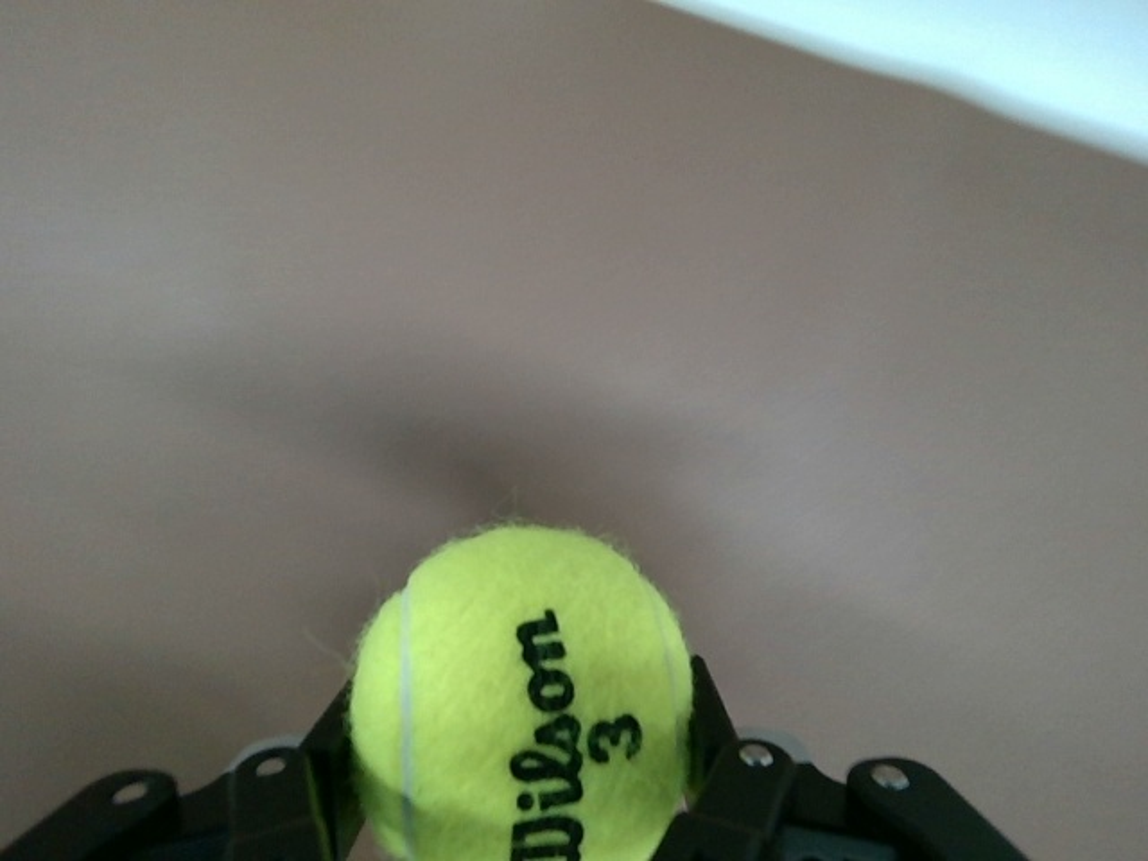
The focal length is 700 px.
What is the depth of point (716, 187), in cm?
26.2
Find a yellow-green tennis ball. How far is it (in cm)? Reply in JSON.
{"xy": [521, 689], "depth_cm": 11.4}
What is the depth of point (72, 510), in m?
0.278
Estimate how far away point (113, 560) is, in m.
0.275
